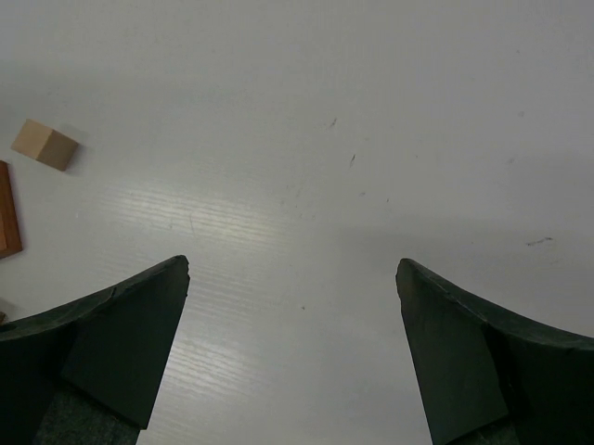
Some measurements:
### How far ahead of your fingertips is the reddish-brown block at (11, 245), counting only the way the gripper faces? Roughly is fine.
~10 cm.

### How far ahead along the tool axis is the tan cube at (38, 141) from the TCP? Roughly is fine.
~16 cm.

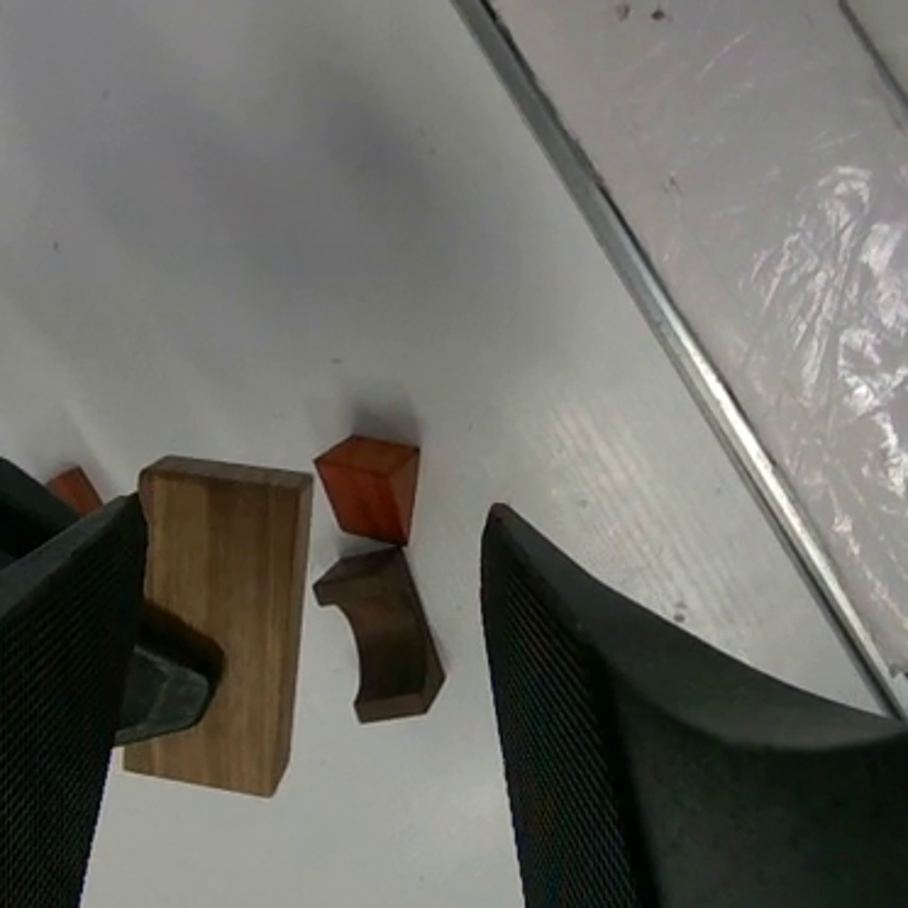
### How far ahead of your fingertips is the brown block at (228, 523), counting only the way the gripper faces? Roughly is fine.
~1 cm.

